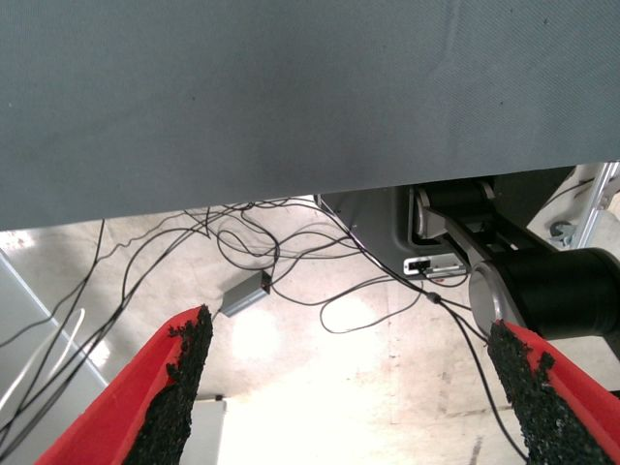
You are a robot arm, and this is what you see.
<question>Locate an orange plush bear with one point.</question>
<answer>I'd need a view that shows the orange plush bear, and this one doesn't.</answer>
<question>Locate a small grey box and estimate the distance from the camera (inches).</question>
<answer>column 246, row 291, 57.1 inches</answer>
